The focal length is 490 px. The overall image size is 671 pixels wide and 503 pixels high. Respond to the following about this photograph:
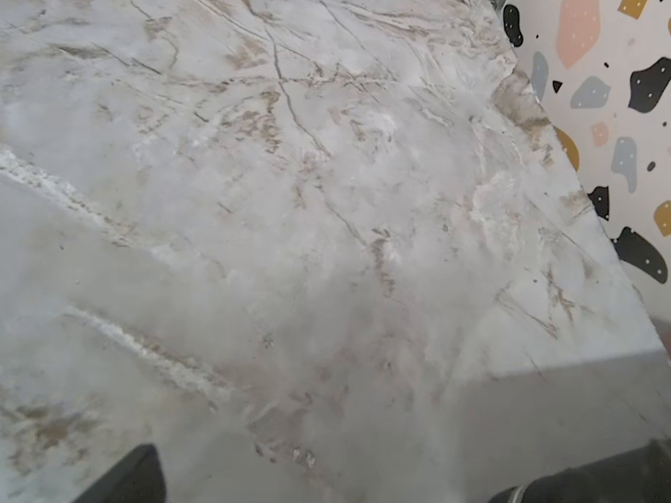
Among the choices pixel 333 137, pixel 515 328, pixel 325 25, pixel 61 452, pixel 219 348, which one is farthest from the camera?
pixel 325 25

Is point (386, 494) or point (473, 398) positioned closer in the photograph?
point (386, 494)

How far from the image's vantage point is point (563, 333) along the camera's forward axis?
258 millimetres

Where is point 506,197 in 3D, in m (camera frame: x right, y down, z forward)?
(0.109, -0.032, 0.297)

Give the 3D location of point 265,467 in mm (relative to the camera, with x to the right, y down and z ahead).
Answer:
(-24, 73, 198)

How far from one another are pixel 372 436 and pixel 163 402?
0.081m

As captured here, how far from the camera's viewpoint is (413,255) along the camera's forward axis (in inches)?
10.18

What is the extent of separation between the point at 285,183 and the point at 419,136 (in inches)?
3.79

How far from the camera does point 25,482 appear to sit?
0.181 m

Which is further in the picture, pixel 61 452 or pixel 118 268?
pixel 118 268

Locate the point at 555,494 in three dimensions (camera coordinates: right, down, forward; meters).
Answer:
(0.072, 0.072, 0.159)

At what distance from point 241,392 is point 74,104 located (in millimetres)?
153

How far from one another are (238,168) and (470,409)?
0.157 metres

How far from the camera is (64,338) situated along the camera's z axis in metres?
0.203

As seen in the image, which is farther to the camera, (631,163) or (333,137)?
(631,163)

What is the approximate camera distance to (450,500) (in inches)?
8.12

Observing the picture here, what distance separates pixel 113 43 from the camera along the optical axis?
276 millimetres

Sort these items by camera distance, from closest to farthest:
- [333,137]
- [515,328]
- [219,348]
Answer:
[219,348], [515,328], [333,137]

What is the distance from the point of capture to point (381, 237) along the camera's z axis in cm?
25.9

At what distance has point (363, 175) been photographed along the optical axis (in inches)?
10.88

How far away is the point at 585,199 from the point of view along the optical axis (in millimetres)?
317

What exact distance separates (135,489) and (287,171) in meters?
0.185

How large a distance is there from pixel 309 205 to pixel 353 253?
0.107 feet
